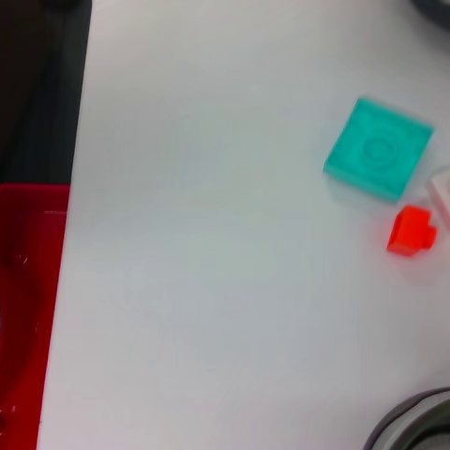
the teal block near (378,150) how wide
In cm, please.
~3.1 centimeters.
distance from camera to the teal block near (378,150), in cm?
~22.7 centimeters.
